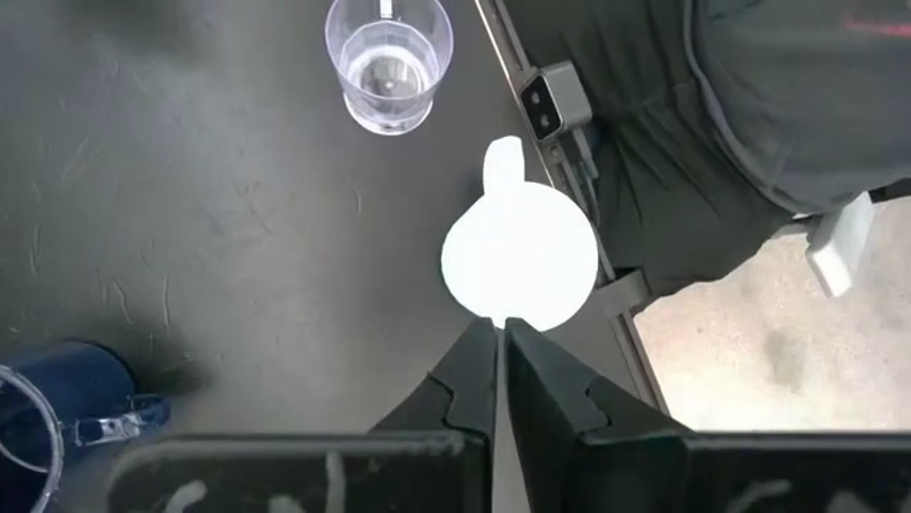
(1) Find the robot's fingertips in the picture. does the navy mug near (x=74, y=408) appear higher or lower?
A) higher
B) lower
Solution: B
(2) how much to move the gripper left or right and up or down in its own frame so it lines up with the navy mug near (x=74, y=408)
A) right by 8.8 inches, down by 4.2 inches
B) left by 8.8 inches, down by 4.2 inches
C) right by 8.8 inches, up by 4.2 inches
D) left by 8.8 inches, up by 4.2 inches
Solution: B
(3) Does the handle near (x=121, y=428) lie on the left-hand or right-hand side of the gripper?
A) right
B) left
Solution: B
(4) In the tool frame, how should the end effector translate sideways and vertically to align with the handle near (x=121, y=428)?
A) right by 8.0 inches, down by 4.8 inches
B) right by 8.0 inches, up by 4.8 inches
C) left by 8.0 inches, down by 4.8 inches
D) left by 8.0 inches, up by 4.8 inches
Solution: C
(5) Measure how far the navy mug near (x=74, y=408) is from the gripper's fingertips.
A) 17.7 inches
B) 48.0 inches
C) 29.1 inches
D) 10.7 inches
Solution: D
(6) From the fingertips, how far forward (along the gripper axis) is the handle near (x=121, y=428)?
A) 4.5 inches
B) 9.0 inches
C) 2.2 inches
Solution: A
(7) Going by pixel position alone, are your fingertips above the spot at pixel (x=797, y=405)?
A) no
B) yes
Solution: B
